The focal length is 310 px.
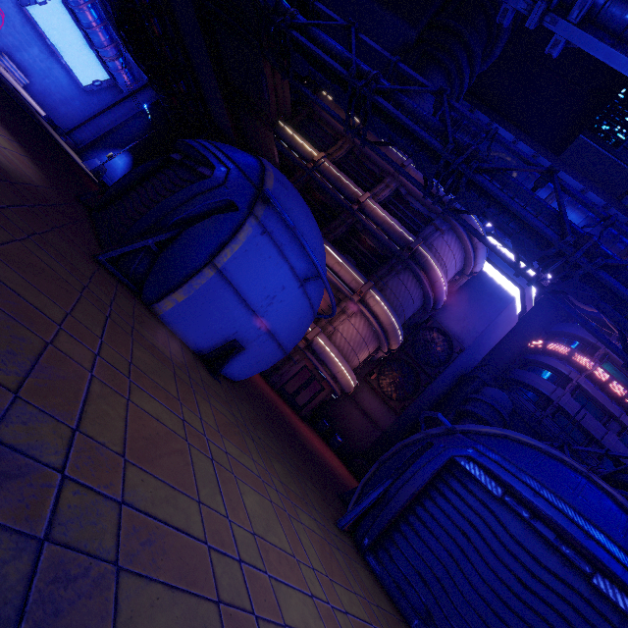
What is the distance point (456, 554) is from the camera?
6.46 meters

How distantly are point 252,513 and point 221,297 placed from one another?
4.65m

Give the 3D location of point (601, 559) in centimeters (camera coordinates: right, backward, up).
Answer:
(487, -532, -417)

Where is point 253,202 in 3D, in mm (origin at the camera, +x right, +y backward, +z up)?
(-1470, -7648, 2713)

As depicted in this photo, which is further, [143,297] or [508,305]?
[508,305]

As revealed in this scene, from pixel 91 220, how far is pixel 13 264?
6989mm

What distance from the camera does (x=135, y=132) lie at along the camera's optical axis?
24906mm

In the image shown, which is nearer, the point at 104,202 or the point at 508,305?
the point at 104,202

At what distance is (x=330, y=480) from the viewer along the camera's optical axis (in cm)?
1145

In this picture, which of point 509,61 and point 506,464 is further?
point 509,61

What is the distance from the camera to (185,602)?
6.48ft

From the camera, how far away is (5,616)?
1.21 metres

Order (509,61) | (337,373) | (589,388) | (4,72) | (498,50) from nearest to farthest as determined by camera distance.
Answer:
1. (337,373)
2. (4,72)
3. (498,50)
4. (589,388)
5. (509,61)

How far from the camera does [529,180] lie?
30.9 meters

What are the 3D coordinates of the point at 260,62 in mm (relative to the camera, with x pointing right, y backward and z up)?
(-2600, -15266, 12236)

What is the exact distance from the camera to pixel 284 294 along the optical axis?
8086 mm

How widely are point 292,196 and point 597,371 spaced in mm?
35756

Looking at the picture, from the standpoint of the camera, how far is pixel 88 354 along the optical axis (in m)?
3.23

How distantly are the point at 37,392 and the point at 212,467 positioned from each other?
2.13 metres

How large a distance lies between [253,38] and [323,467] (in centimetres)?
2030

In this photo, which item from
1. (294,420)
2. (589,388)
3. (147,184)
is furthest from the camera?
(589,388)

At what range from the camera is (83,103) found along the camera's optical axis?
3291cm

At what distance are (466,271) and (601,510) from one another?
2108 cm
